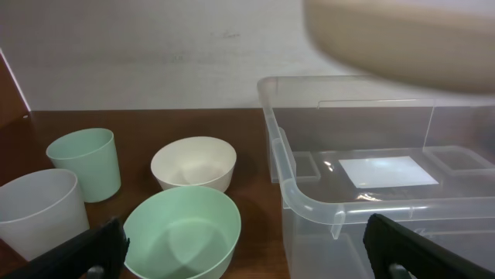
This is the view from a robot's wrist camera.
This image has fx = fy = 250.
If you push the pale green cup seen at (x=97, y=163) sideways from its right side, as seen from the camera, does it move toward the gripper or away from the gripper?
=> away from the gripper
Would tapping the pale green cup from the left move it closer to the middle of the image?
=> yes
